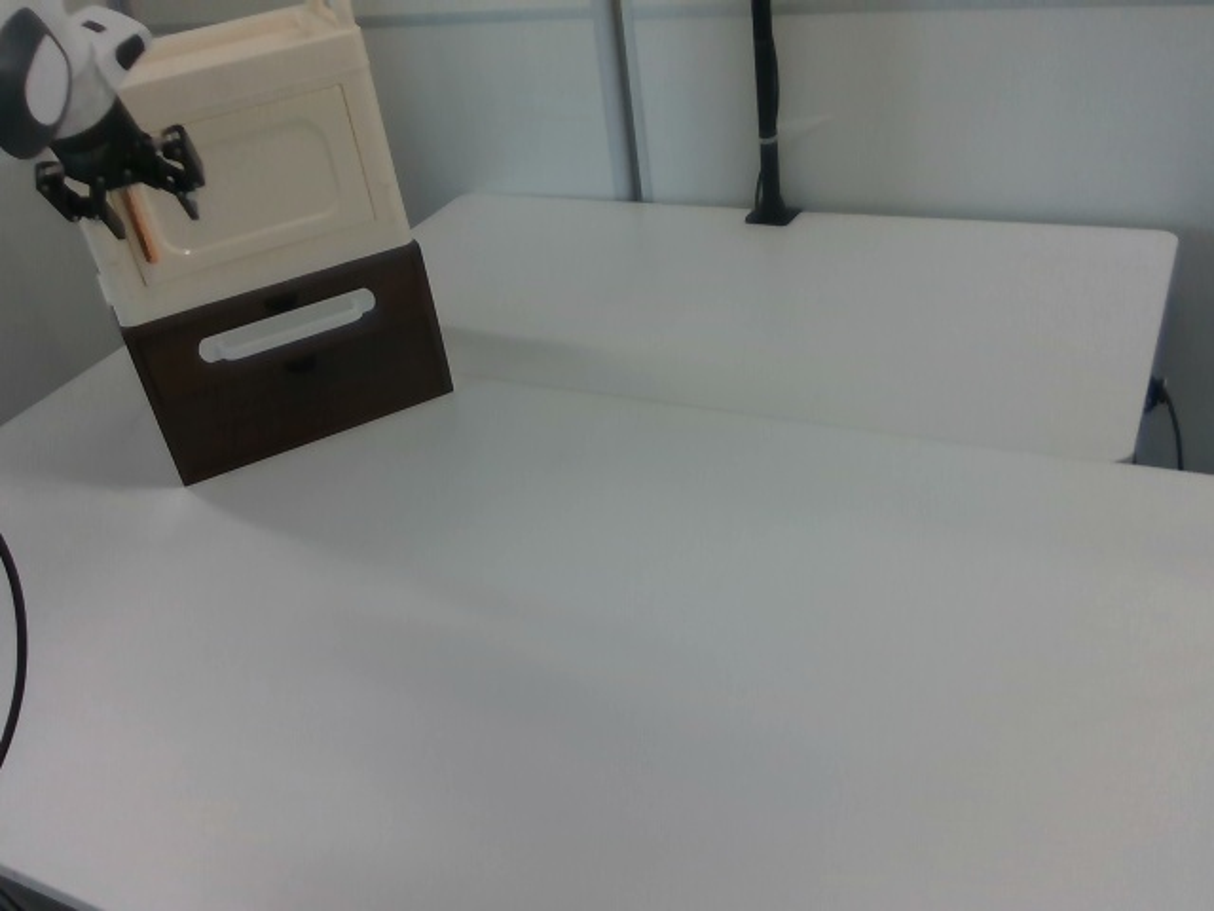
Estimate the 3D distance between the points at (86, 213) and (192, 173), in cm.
11.5
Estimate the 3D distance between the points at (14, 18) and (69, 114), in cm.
11.4
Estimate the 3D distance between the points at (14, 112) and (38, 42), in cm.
6.0
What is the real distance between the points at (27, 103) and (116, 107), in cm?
16.8
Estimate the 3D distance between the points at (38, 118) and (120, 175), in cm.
21.7
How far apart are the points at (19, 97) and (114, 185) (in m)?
0.246
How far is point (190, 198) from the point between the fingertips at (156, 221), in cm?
5.3
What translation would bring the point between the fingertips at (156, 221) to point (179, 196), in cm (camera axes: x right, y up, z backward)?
3.6, 1.7, 3.5
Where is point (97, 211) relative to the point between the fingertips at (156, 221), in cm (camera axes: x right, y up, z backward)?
-3.7, -0.1, 4.9
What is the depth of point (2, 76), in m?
0.831
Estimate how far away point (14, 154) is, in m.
0.864
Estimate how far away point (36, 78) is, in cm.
85.5
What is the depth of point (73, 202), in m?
1.105
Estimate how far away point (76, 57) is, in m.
0.938
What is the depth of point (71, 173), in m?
1.058
